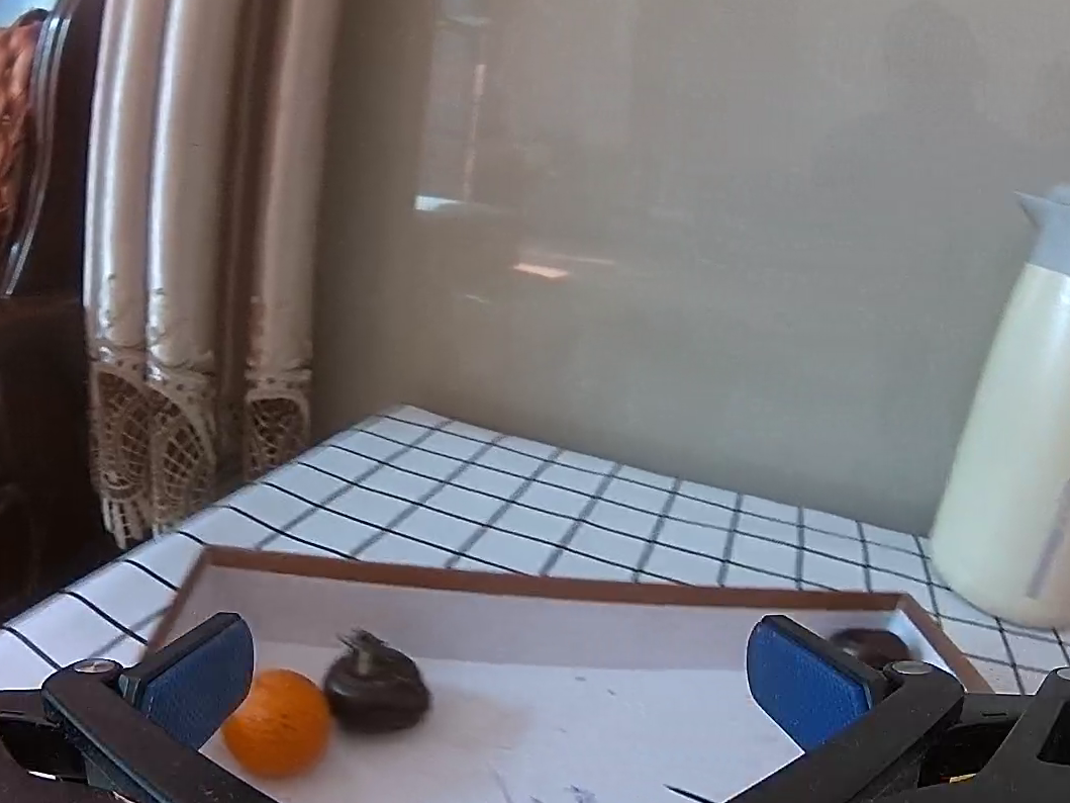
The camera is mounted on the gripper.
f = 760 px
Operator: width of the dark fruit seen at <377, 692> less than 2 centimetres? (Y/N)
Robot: N
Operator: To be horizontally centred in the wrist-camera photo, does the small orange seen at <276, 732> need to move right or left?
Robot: Right
